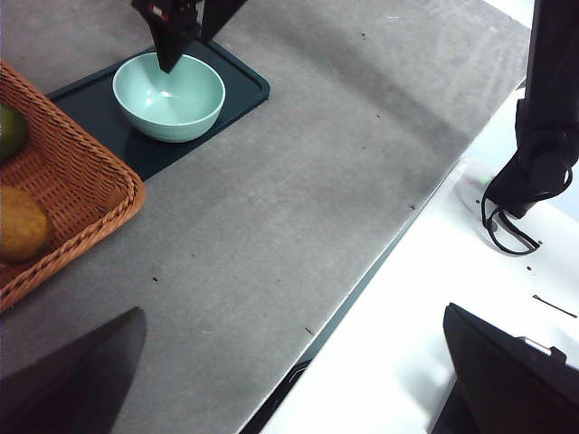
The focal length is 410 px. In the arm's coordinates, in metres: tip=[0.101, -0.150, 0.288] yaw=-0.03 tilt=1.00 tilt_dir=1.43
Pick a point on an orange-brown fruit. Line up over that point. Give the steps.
Orange-brown fruit: pixel (18, 221)
Going straight down, the gripper lands: below the image
Error right in the image: about -0.202 m
Error up in the image: about 0.154 m
Image right, in the arm's axes = (cos(yaw), sin(yaw)) = (cos(-0.03), sin(-0.03)) = (1.000, -0.030)
Image up, in the arm's axes = (-sin(yaw), cos(yaw)) = (0.030, 1.000)
Move = error right * image right + error up * image up = -0.202 * (1.000, -0.030) + 0.154 * (0.030, 1.000) = (-0.197, 0.160) m
Target = tip + move = (0.101, -0.150) + (-0.197, 0.160) = (-0.096, 0.010) m
Distance to move = sqrt((-0.197)^2 + 0.160^2) = 0.254 m
Lined up already (within 0.02 m)? 0.254 >= 0.02, so no
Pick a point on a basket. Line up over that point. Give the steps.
Basket: pixel (73, 181)
Going straight down, the gripper lands: below the image
Error right in the image: about -0.188 m
Error up in the image: about 0.229 m
Image right, in the arm's axes = (cos(yaw), sin(yaw)) = (cos(-0.03), sin(-0.03)) = (1.000, -0.030)
Image up, in the arm's axes = (-sin(yaw), cos(yaw)) = (0.030, 1.000)
Move = error right * image right + error up * image up = -0.188 * (1.000, -0.030) + 0.229 * (0.030, 1.000) = (-0.181, 0.235) m
Target = tip + move = (0.101, -0.150) + (-0.181, 0.235) = (-0.080, 0.085) m
Distance to move = sqrt((-0.181)^2 + 0.235^2) = 0.297 m
Lined up already (within 0.02 m)? 0.297 >= 0.02, so no
